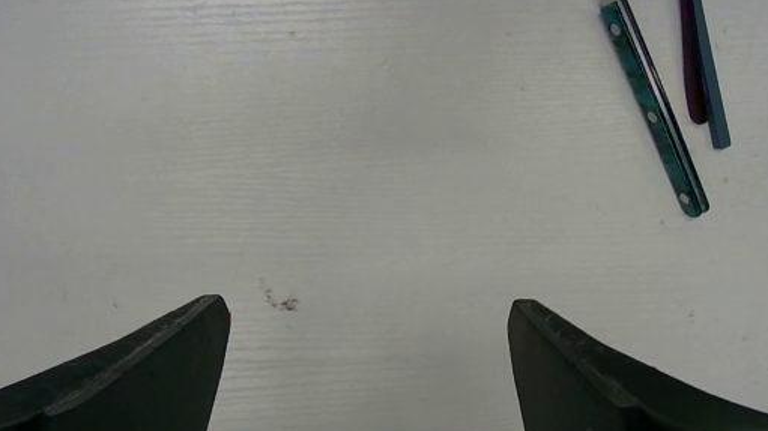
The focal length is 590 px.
If this image were a map with north pointing up, which of the teal-handled fork seen at <647, 99> or the purple-teal utensil seen at <690, 24> would lie further north?
A: the purple-teal utensil
B: the teal-handled fork
A
Suppose you stand behind the camera facing the same way. Which shoulder, right or left, is the teal-handled fork seen at <647, 99> closer to?
A: left
B: right
B
